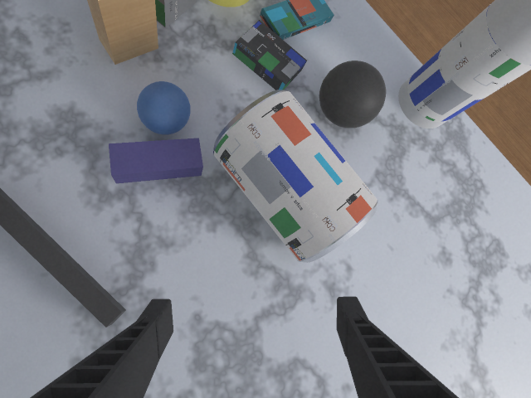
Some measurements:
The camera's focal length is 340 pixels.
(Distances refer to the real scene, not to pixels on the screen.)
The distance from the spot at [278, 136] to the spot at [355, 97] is 9.2 centimeters.
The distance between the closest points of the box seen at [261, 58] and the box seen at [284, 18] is 0.7 centimeters.
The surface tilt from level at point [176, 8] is 90°.
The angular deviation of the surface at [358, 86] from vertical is 66°.
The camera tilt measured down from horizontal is 70°.
